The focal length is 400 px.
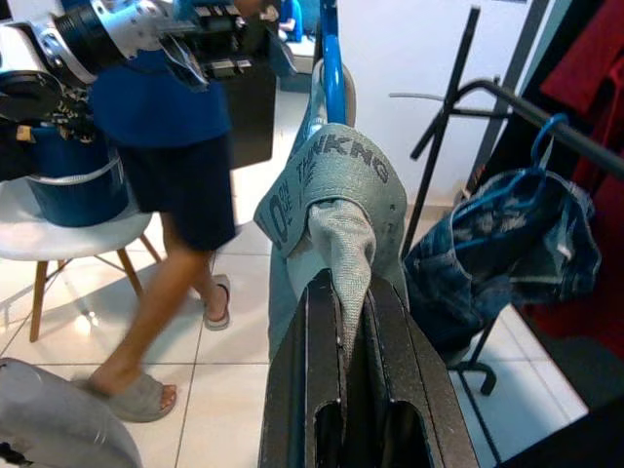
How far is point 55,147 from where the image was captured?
33.30 inches

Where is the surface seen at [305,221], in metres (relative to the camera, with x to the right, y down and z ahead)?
(-0.002, -0.002, 0.119)

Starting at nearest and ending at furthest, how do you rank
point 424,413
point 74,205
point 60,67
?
1. point 424,413
2. point 60,67
3. point 74,205

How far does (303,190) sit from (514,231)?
0.53 meters

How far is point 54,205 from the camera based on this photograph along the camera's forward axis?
36.72 inches

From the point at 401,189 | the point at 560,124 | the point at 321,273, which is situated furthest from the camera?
the point at 560,124

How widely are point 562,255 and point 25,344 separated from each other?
1469mm

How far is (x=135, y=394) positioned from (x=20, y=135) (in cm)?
65.9

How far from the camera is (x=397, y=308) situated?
0.08 m

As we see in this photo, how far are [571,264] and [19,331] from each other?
1529mm

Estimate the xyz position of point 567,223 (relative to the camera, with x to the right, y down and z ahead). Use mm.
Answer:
(362, -7, 554)

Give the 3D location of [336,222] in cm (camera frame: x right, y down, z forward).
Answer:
(0.6, -0.2, 10.1)

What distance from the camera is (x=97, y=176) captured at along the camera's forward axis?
92.5cm

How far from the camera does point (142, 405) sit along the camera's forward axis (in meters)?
1.03

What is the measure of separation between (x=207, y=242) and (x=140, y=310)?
0.24 meters

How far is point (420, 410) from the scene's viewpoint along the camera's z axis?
6.3 centimetres

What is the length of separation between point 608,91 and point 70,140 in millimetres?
983

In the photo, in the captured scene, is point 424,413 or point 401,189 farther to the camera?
point 401,189

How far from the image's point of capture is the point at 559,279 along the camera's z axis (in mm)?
574

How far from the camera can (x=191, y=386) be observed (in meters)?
1.19

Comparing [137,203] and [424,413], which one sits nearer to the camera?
[424,413]

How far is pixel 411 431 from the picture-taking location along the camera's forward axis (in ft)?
0.21
